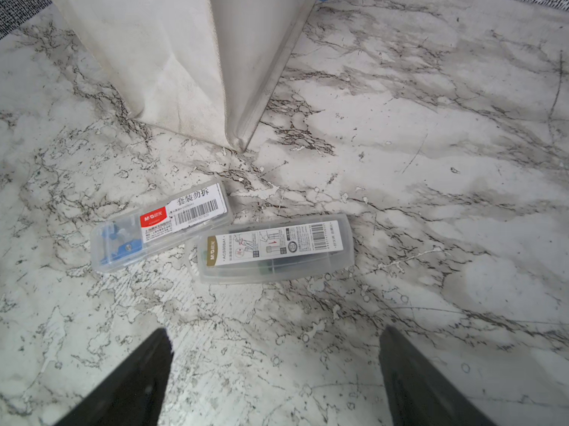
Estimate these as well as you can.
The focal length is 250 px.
Q1. Camera distance of point (x=348, y=227)?
Options: 0.211m | 0.357m
A1. 0.211m

Q2. Between point (x=44, y=187) and point (x=348, y=227), how far is it?
Options: 0.104m | 0.557m | 0.319m | 0.182m
A2. 0.319m

Q3. quick q: point (x=44, y=187) under 0.15m from the cam?
Options: Yes | No
A3. No

Q4. Camera distance of point (x=407, y=389)?
Options: 0.025m | 0.014m | 0.045m | 0.081m
A4. 0.081m

Q5. In terms of depth, which comes first from the camera: point (x=38, y=287) or point (x=37, y=43)?
Options: point (x=38, y=287) | point (x=37, y=43)
A5. point (x=38, y=287)

Q6. Point (x=305, y=183) — depth?
Options: 0.249m | 0.825m | 0.453m | 0.137m
A6. 0.249m

Q7. Please tell me the depth of point (x=193, y=168) as seen from the camera.
Options: 0.141m | 0.076m | 0.262m
A7. 0.262m

